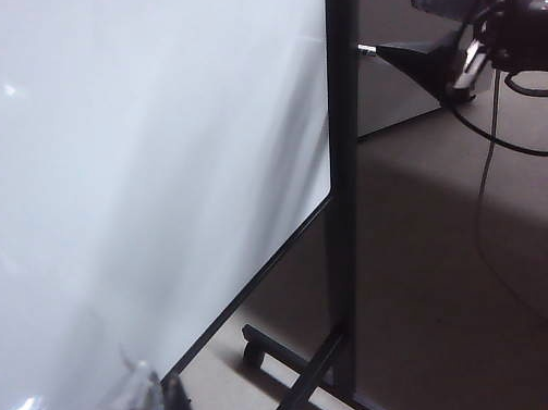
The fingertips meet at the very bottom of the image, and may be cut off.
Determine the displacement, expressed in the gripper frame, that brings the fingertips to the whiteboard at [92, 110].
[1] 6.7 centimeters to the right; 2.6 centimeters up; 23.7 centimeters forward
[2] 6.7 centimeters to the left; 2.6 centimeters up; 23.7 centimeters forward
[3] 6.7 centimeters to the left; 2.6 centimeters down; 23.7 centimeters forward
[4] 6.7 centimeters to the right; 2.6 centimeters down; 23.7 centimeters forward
3
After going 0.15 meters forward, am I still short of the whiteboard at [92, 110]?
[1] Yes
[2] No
1
